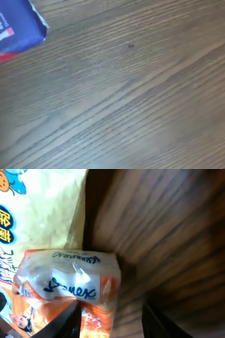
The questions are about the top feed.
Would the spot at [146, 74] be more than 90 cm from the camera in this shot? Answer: Nope.
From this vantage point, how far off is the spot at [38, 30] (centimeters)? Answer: I'd say 26.2 cm.
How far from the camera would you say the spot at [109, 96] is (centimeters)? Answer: Looks like 36.4 cm.
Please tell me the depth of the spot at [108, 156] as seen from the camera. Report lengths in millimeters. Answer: Maybe 392 mm.
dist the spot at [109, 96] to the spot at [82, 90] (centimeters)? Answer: That's roughly 3.5 cm.
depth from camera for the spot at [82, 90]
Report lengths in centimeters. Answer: It's roughly 35.1 cm from the lens.
